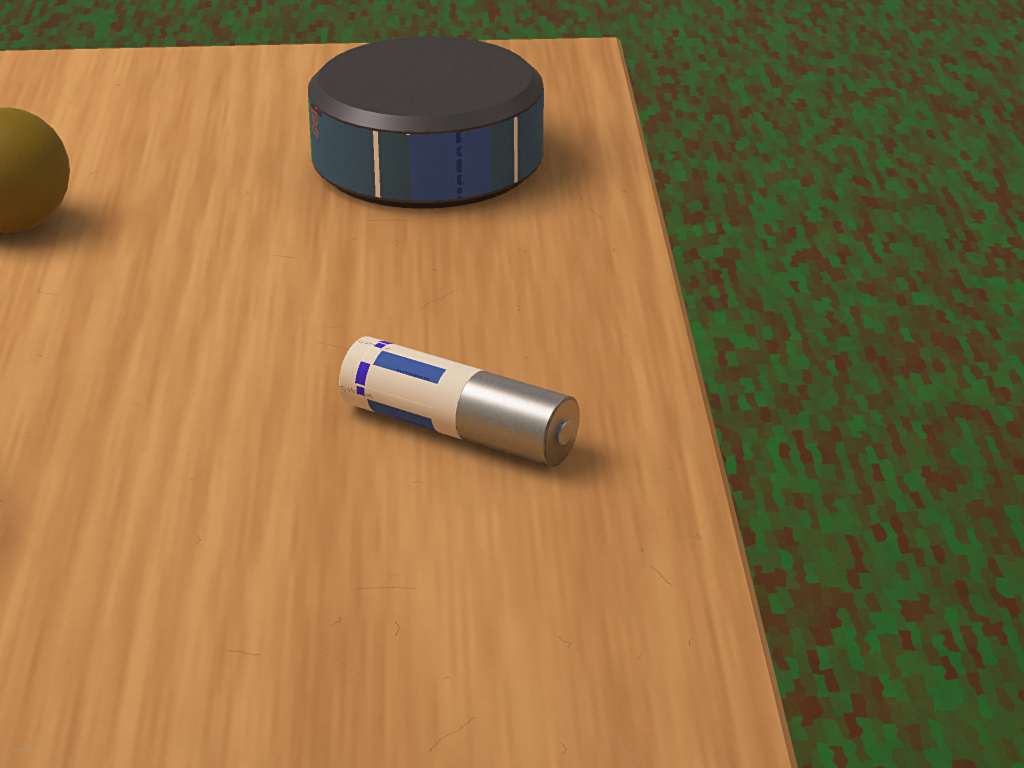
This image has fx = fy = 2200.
The camera sees the point at (936,453) at a depth of 7.9 ft.
The picture puts the point at (243,98) at a depth of 2.8 ft.
The distance of the battery near (460,401) from the can near (426,121) is about 0.5 ft.
The distance between the lens and the battery near (460,401) is 2.0 ft.
Ranking the can near (426,121) and the point at (797,686) by depth, the farther comes out as the point at (797,686).
